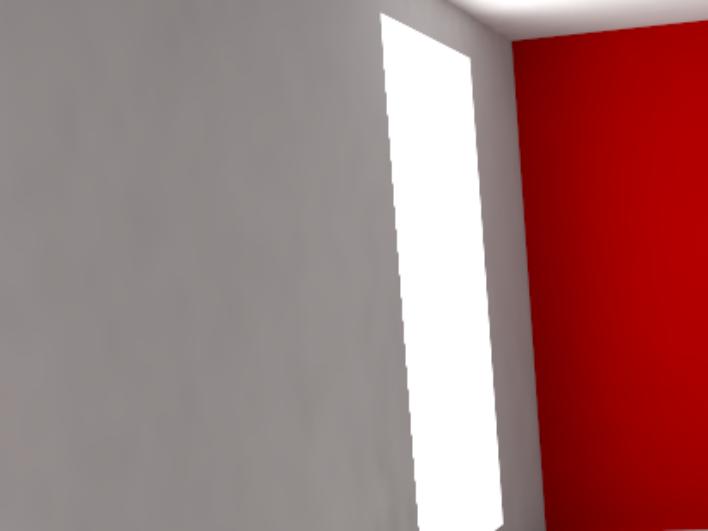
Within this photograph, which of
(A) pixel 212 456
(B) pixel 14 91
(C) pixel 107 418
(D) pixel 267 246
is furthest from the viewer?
(D) pixel 267 246

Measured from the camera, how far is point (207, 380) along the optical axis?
3957mm

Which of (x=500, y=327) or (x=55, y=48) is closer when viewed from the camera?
(x=55, y=48)

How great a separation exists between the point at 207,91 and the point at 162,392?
2.83 feet

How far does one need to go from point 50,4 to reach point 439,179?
3.69 metres

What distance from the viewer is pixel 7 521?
9.95ft

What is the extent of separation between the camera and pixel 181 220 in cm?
390

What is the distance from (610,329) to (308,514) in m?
3.36

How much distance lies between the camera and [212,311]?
13.2 ft

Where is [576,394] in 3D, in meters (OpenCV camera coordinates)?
(1.12, 0.65, 7.62)

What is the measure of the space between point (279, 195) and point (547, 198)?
3.35m

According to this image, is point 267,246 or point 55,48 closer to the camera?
point 55,48

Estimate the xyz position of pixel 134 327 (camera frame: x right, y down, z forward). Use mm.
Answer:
(-505, 147, 3610)

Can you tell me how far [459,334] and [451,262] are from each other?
12.9 inches

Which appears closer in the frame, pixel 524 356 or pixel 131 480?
pixel 131 480

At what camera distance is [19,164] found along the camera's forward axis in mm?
3201

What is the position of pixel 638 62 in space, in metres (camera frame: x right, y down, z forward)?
(1.40, -1.00, 7.52)

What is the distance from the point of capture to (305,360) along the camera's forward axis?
463 cm

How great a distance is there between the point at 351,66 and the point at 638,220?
8.84 ft

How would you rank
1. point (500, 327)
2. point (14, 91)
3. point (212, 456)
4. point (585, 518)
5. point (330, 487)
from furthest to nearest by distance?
point (585, 518) → point (500, 327) → point (330, 487) → point (212, 456) → point (14, 91)

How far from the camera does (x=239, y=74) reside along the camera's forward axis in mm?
4336

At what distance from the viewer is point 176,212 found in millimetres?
3873

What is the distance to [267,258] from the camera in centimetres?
442
